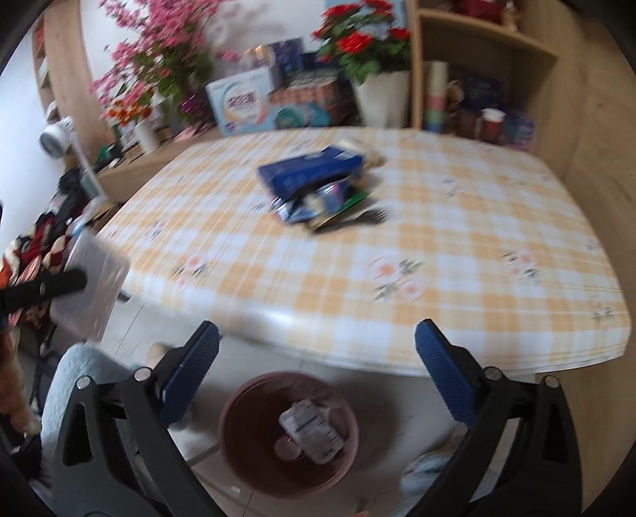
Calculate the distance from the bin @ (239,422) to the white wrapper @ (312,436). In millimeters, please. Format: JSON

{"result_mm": 183}

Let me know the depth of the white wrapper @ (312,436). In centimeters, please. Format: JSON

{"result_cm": 47}

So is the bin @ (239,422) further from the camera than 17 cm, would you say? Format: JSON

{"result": true}

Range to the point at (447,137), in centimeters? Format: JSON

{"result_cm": 54}

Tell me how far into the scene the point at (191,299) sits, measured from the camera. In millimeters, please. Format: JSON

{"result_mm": 292}

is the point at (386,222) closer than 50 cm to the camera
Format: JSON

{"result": true}

